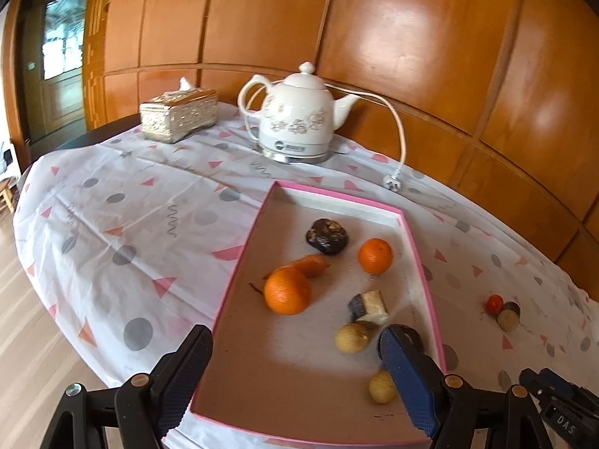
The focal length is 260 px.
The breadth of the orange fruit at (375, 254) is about 3.9 cm.
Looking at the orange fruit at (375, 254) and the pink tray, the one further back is the orange fruit.
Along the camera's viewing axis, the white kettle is 40.0 cm out.
